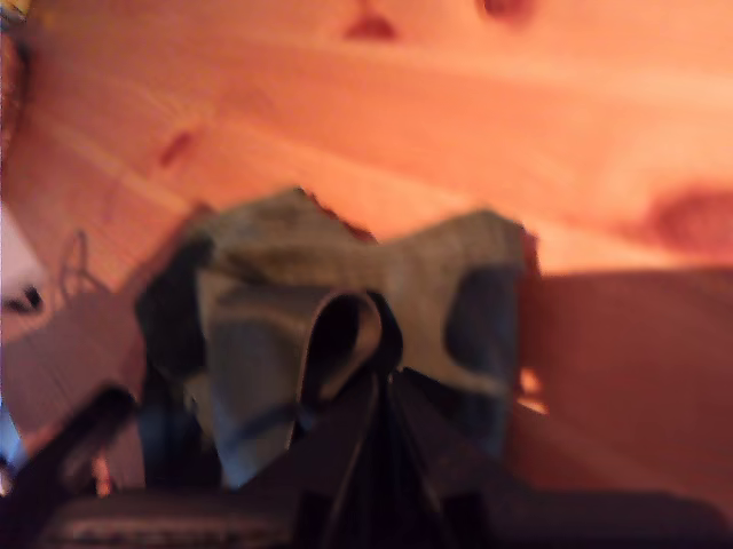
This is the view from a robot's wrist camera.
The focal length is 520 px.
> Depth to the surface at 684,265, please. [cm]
Approx. 12.2 cm
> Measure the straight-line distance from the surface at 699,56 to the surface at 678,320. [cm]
Approx. 6.8 cm
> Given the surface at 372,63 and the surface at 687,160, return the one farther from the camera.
The surface at 372,63
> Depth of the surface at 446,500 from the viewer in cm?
Approx. 7.2 cm
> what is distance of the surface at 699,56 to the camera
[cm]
Approx. 13.2 cm
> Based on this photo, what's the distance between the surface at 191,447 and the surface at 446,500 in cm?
Approx. 16.8 cm
